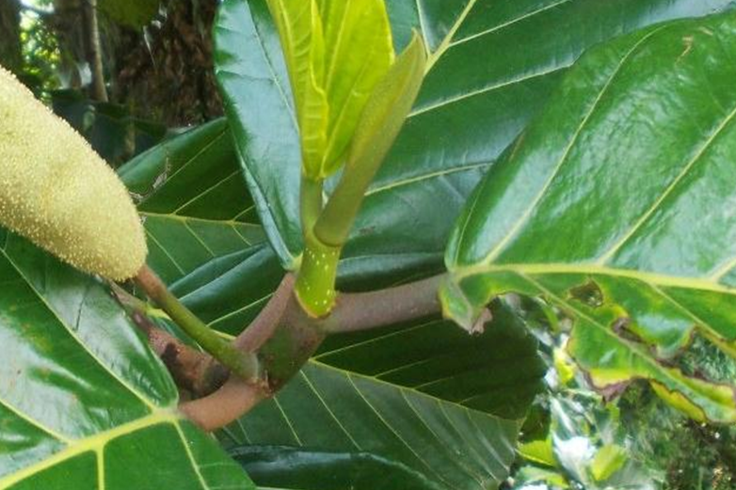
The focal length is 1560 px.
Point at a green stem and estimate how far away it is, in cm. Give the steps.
Position in the image: (315, 253)
Endpoints: (311, 177), (318, 315)
Span in pixels = sqrt((318 - 311)^2 + (315 - 177)^2) = 138 px
Real span: about 4.3 cm
Distance = focal length * real span / span in pixels = 1560 * 4.3 / 138 = 48.6 cm
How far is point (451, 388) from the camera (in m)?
0.717
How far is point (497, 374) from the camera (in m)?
0.714
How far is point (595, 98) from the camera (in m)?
0.516
